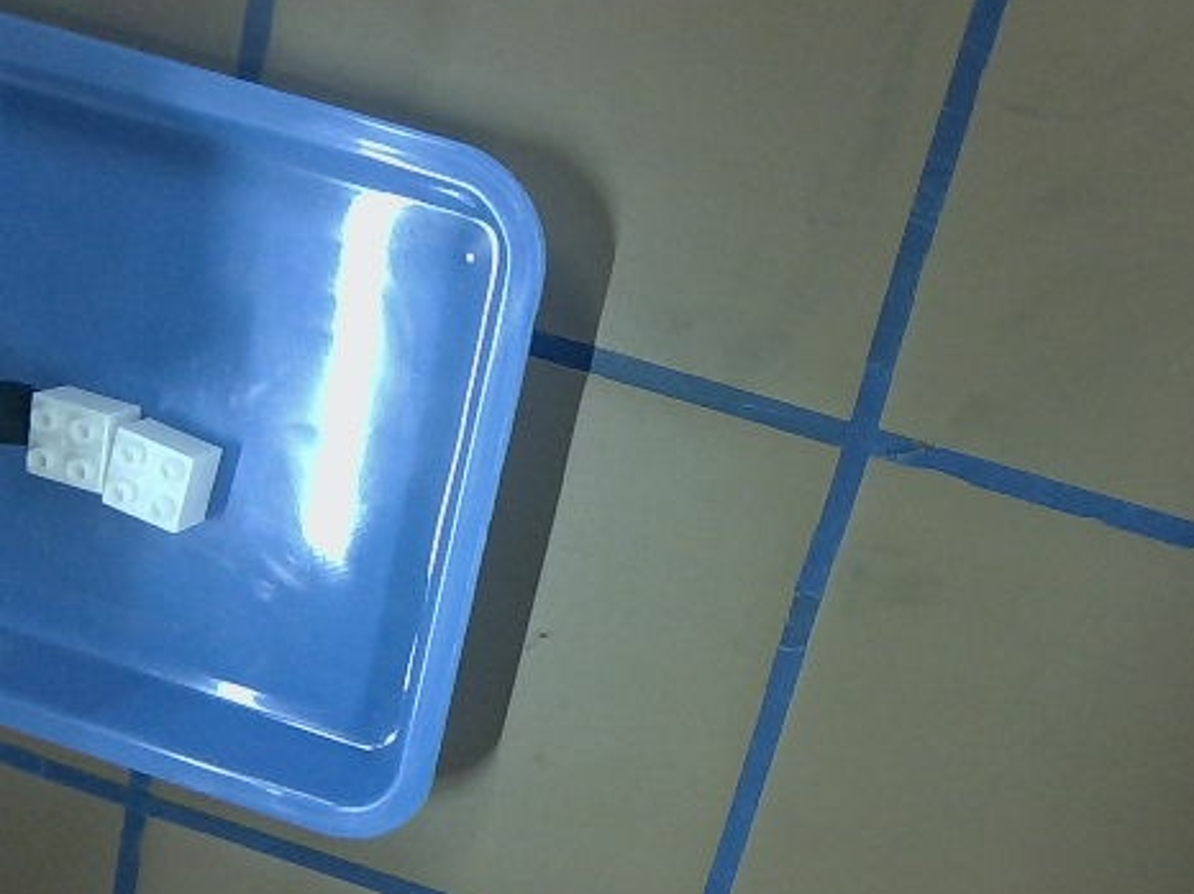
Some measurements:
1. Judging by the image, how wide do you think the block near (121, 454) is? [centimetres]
4 centimetres
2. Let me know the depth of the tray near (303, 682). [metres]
0.47 metres
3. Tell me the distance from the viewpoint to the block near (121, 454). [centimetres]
44 centimetres
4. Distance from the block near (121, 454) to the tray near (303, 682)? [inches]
4 inches
